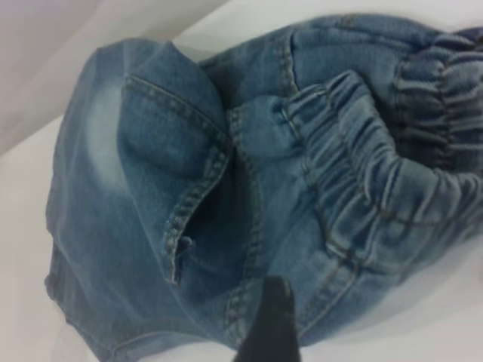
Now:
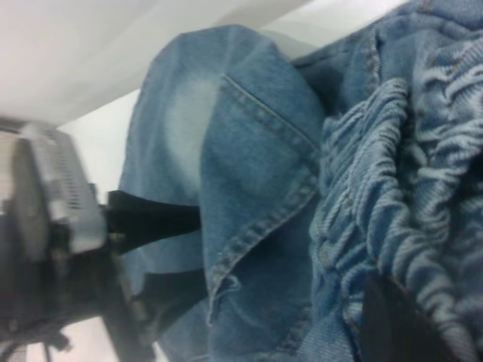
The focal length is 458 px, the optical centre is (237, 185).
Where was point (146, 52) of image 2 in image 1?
[68, 78]
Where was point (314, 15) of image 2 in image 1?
[211, 26]
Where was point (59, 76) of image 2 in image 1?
out of view
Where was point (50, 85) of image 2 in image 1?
out of view
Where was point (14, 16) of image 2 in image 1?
out of view
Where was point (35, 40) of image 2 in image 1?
out of view
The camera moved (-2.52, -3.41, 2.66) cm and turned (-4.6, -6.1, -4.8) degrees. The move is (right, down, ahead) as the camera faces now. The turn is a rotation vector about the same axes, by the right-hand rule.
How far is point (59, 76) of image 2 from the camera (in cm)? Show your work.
In image 1: out of view, so can't triangulate
Depth ≈ 68.8 cm
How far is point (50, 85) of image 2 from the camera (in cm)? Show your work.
In image 1: out of view, so can't triangulate
Depth ≈ 73.5 cm
